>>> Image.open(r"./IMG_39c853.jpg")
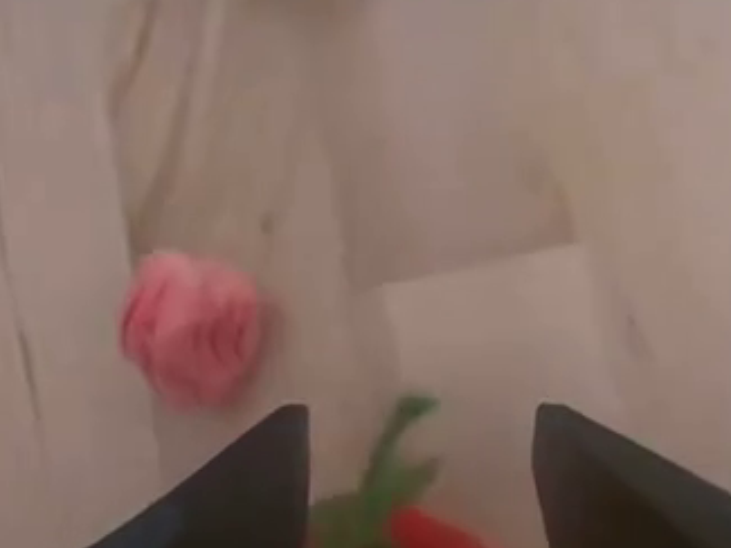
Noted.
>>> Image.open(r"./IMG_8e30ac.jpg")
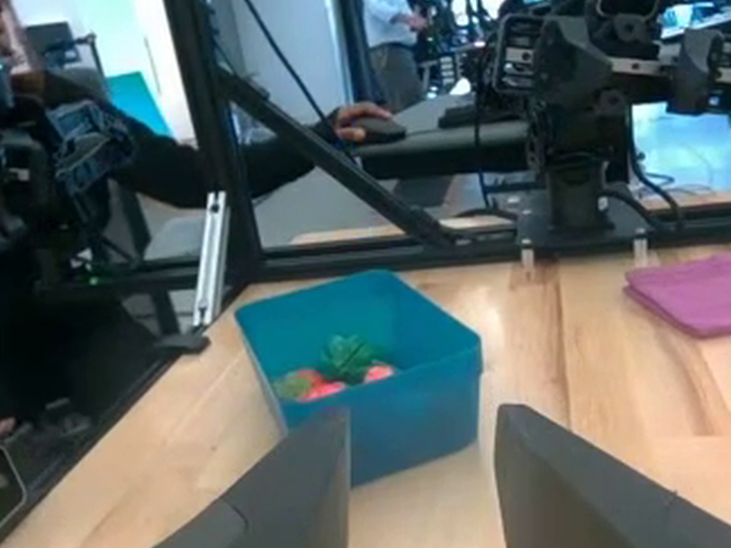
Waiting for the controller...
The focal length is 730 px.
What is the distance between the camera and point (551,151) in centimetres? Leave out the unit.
71.5
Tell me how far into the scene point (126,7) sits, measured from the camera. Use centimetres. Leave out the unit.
450.5
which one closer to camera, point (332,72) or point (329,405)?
point (329,405)
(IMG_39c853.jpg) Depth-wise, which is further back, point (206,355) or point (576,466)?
point (206,355)
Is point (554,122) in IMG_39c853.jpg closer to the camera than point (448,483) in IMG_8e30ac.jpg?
yes
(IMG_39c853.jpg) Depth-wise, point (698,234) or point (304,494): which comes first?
point (304,494)
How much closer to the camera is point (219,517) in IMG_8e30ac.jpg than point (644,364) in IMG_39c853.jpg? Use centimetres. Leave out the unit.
7.4
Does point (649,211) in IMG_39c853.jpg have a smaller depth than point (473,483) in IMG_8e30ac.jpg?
yes
